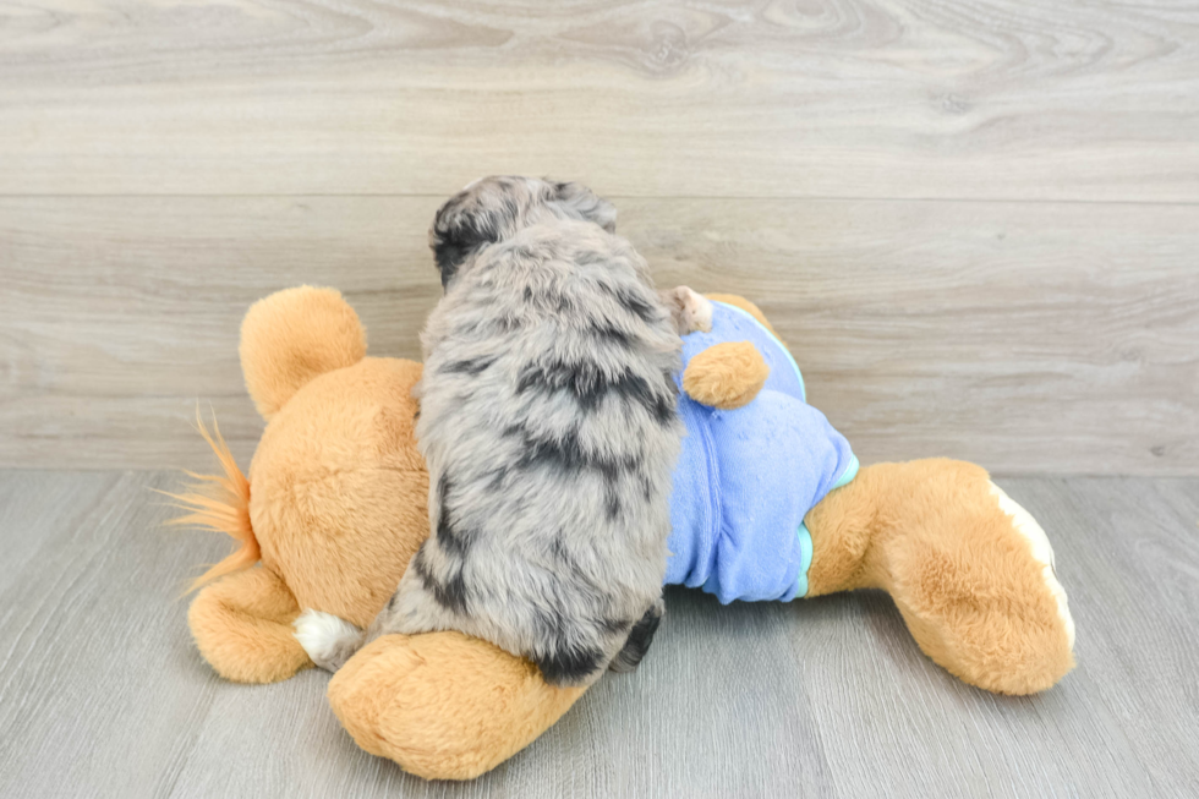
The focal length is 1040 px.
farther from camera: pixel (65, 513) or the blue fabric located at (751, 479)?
Pixel (65, 513) is farther.
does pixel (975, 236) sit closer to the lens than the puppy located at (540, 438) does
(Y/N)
N
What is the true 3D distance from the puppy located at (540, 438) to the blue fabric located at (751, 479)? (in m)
Just about 0.128 meters.
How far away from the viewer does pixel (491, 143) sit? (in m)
Estimated at 0.630 meters.
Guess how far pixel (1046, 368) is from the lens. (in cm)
I'd say 69.7 centimeters.
